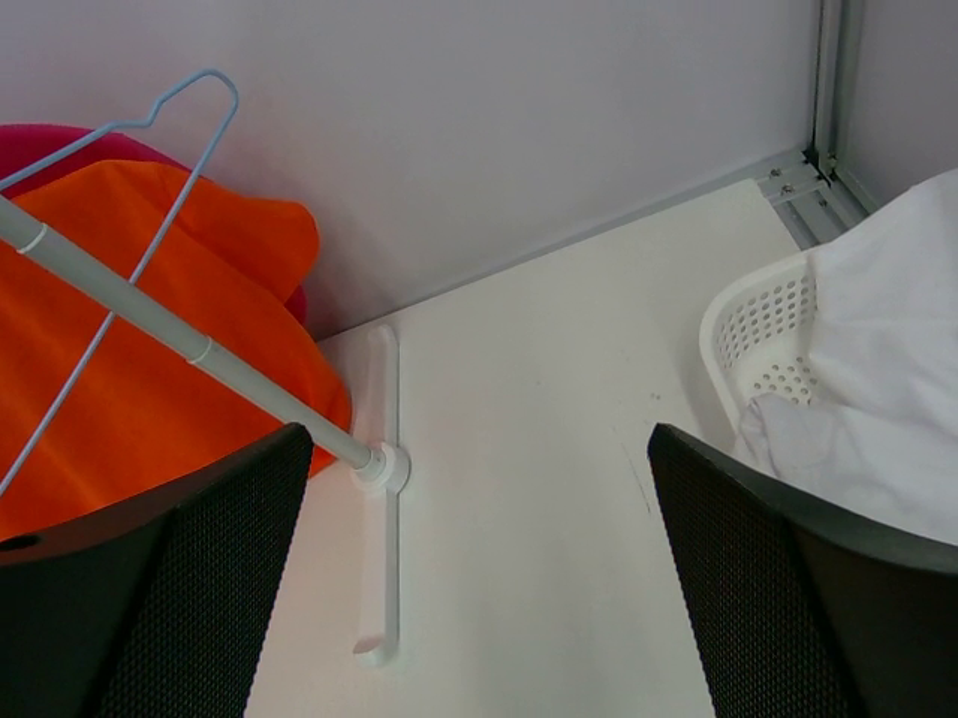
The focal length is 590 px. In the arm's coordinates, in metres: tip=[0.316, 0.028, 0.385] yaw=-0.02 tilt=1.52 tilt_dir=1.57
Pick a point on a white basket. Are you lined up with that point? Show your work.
White basket: at (756, 325)
Going straight down, the gripper lands at: (685, 661)
Offset right in the image ≈ 0.115 m
Offset up in the image ≈ 0.248 m
Image right, in the arm's axes = (cos(yaw), sin(yaw)) = (cos(-0.02), sin(-0.02)) = (1.000, -0.020)
Image up, in the arm's axes = (-sin(yaw), cos(yaw)) = (0.020, 1.000)
Move = offset right * image right + offset up * image up = 0.115 * (1.000, -0.020) + 0.248 * (0.020, 1.000) = (0.120, 0.246) m
Goal = tip + move = (0.316, 0.028) + (0.120, 0.246) = (0.436, 0.274) m
Distance to move = sqrt(0.120^2 + 0.246^2) = 0.274 m
Lined up (within 0.02 m)? 0.274 >= 0.02, so no
